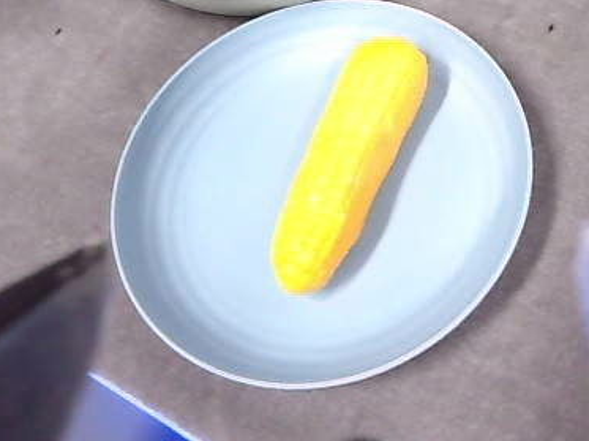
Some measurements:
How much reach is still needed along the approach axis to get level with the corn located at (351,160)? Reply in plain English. Depth-wise, along the approach, the corn located at (351,160) lies in front of the fingers by 17.1 cm.
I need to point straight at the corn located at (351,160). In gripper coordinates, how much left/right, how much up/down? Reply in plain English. The in-plane displacement from the gripper axis to the corn located at (351,160) amounts to 0.1 cm right and 5.7 cm down.
